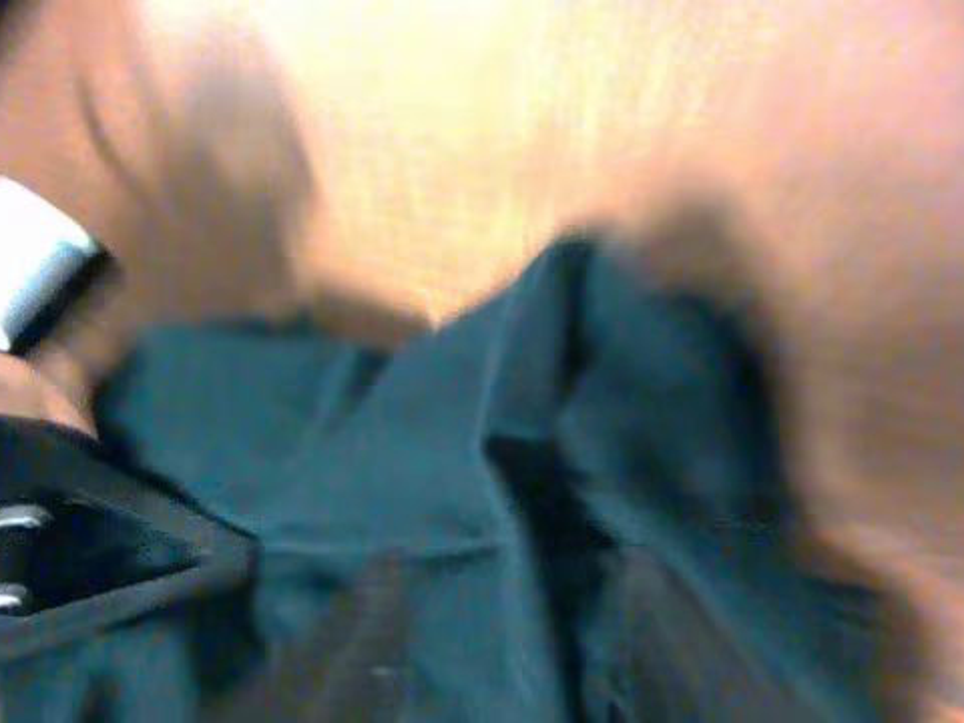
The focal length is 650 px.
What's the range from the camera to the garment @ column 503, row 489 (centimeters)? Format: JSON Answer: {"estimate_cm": 18.1}
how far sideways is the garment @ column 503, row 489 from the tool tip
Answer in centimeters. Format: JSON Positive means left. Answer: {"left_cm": 0.4}
